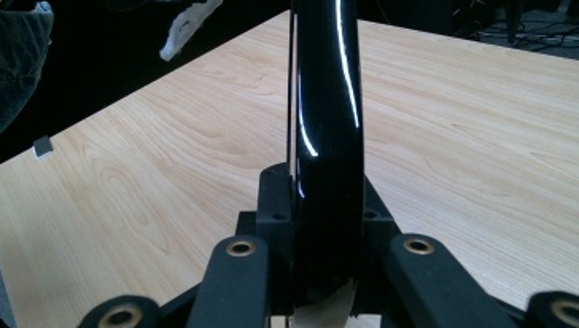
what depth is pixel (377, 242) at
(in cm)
8.0 cm
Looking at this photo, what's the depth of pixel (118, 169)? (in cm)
40.0 cm
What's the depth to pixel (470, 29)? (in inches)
65.8 in
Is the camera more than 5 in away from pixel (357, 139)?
Nope
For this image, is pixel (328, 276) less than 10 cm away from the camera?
Yep
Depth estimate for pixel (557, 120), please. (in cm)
34.5 cm
